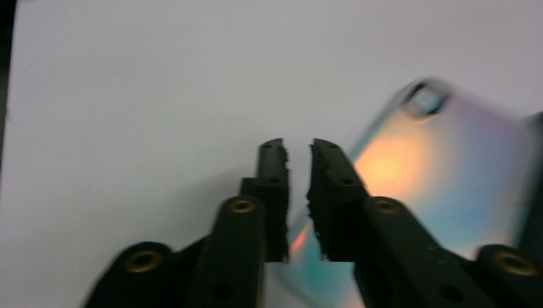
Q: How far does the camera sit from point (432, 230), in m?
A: 0.133 meters
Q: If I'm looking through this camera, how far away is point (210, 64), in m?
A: 0.190 meters
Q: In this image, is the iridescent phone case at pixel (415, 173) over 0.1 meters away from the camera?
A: yes
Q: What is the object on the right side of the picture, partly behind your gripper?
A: It looks like a phone or phone case with a shiny, iridescent back.
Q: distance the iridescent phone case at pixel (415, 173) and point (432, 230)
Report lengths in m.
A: 0.031 meters
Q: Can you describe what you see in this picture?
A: Your black two-fingered gripper is over a plain pale surface, with a blurry, shiny, pastel-coloured phone or phone case lying to the right.
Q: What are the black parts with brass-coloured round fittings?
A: Your gripper's fingers
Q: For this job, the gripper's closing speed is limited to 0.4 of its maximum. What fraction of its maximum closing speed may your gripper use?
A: It may use up to 0.4 of its maximum closing speed.
